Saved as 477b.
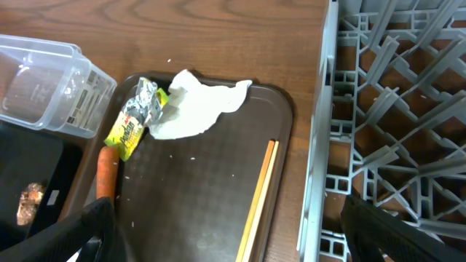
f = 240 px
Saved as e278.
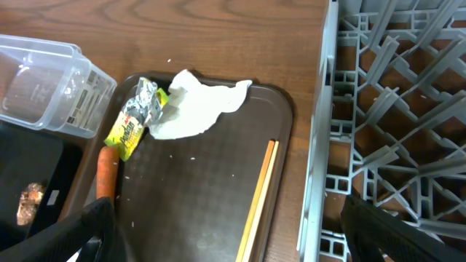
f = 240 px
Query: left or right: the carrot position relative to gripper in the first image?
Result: left
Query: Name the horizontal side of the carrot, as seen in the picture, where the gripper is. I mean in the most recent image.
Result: right
